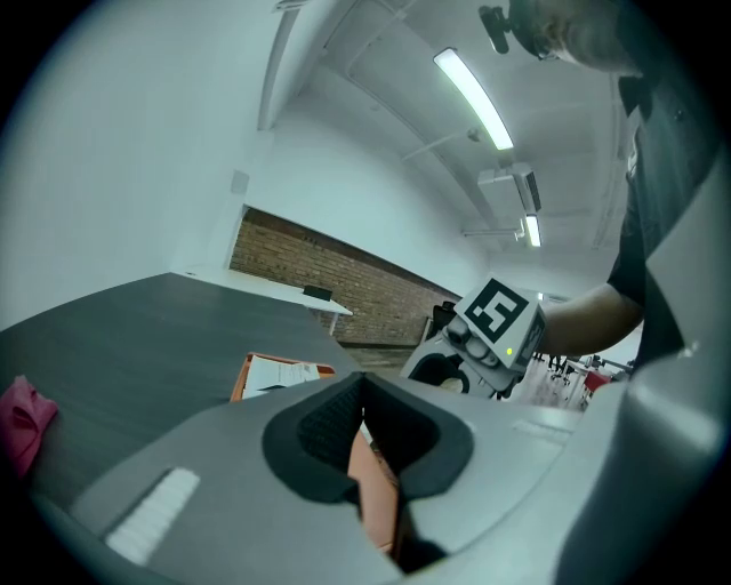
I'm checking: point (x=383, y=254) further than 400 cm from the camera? no
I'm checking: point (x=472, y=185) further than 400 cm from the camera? no
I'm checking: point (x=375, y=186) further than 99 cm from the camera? yes
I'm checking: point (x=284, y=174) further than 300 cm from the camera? no
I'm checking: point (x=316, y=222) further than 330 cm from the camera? no
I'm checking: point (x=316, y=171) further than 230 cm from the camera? no
